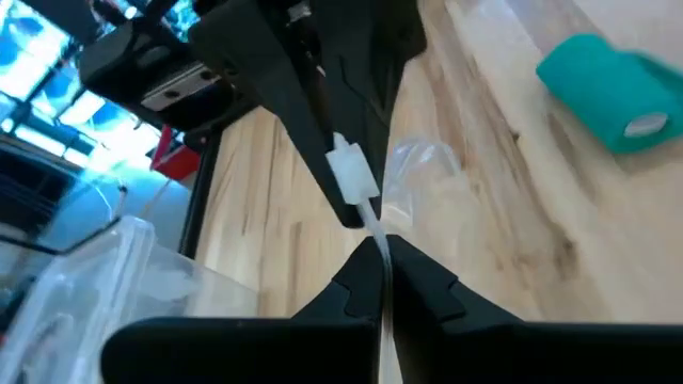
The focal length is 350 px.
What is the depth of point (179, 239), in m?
0.528
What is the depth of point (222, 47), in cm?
11.7
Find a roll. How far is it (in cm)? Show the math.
Location: (615, 85)
Edges: (585, 124), (650, 58)
Size in pixels = √((650 - 585)² + (124 - 58)²) = 93 px
Real size ≈ 6.4 cm
Distance = focal length · real size / size in pixels = 350 · 6.4 / 93 = 24.1 cm
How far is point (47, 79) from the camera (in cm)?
306.8
